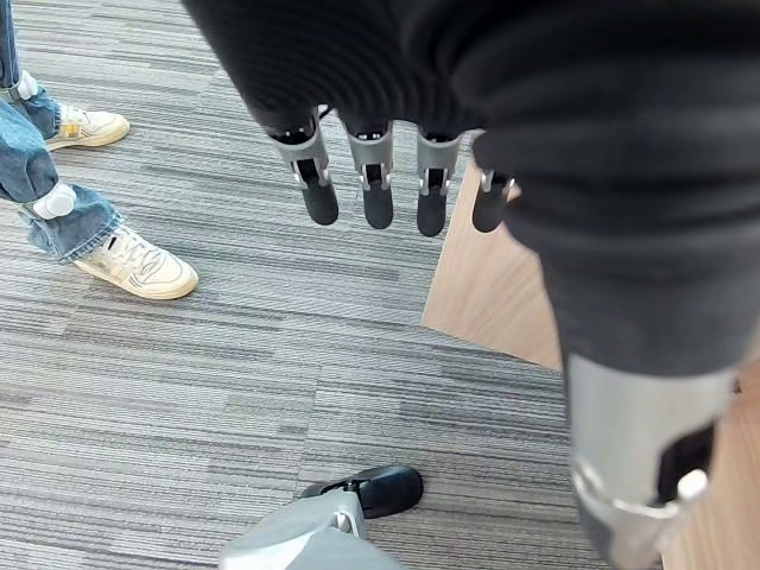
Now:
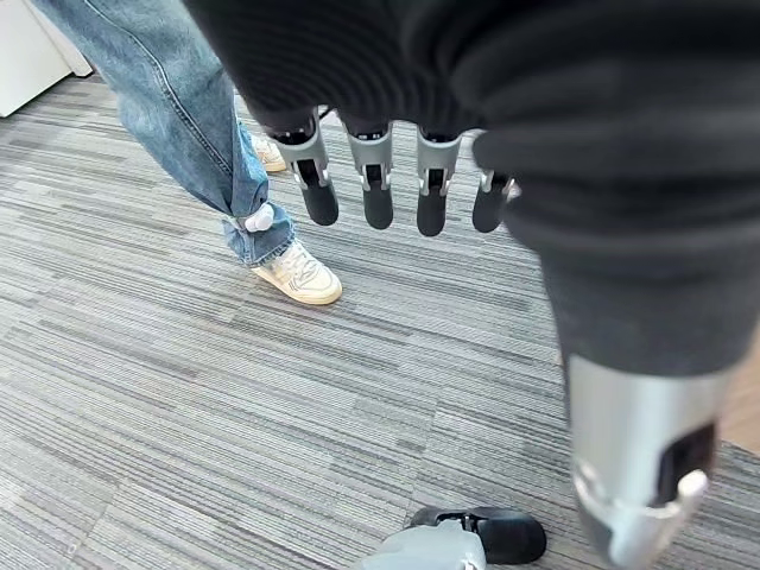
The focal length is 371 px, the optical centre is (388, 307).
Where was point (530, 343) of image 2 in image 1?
[402, 311]
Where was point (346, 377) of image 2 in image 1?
[214, 373]
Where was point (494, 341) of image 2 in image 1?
[369, 313]
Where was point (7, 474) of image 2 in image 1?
out of view
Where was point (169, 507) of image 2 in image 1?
[24, 551]
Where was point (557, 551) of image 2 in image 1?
[433, 491]
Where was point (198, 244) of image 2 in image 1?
[9, 242]
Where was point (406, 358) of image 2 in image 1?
[281, 343]
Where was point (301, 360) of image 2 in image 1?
[157, 364]
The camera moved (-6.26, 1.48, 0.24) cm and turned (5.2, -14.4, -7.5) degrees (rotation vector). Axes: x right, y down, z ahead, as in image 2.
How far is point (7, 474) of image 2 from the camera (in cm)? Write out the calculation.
Match in image 1: out of view, so can't triangulate
Depth: about 59.8 cm
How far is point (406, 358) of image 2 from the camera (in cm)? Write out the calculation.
Match in image 1: (281, 343)
Lens distortion: small
Without the rotation = (281, 343) rotated by (-5.2, 14.4, 7.5) degrees = (370, 367)
Shift in x = 370 - 406 = -36 px
Pixels from centre = 370 - 388 = -18 px
Depth = (focal length * move right - pixels from centre * move ahead) / shift = (371 * (-6.26) - (-18) * 0.24) / (-36) = (-2322.46 - (-4.32)) / (-36) = -2318.14 / (-36) = 64.4 cm
